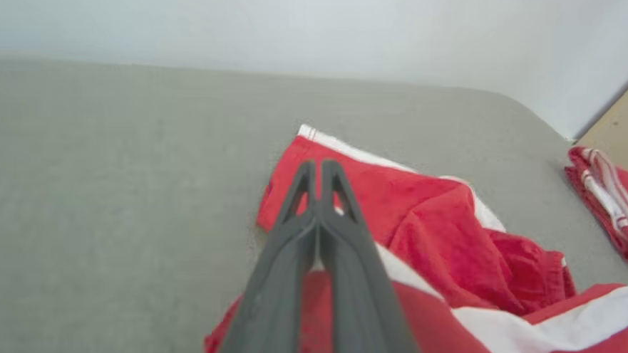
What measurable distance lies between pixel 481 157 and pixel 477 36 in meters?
0.421

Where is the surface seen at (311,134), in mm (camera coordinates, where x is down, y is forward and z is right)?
(-44, 354, -2)

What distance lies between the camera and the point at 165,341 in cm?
20.1

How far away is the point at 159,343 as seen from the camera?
0.199m

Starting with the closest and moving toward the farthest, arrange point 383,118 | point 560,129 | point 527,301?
1. point 527,301
2. point 383,118
3. point 560,129

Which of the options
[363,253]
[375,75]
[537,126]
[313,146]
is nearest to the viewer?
[363,253]

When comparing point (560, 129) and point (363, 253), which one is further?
point (560, 129)

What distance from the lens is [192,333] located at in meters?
0.207

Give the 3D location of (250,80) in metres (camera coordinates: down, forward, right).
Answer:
(-0.122, 0.428, -0.079)

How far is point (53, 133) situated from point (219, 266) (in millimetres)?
183

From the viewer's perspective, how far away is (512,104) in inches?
25.40

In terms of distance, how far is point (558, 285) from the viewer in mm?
271

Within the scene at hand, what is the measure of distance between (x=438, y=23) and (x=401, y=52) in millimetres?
89

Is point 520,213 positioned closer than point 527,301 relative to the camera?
No

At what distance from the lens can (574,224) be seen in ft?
1.347

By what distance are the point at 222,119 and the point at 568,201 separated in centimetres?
44.5

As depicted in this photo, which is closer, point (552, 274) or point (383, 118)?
point (552, 274)

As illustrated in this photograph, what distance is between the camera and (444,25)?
67.7cm

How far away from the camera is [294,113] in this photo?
39.3 centimetres

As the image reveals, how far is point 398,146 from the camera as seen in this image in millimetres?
402

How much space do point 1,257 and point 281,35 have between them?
1.612 feet

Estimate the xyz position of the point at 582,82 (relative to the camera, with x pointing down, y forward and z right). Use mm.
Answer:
(-280, 987, 804)

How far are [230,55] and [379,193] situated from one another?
38.9cm
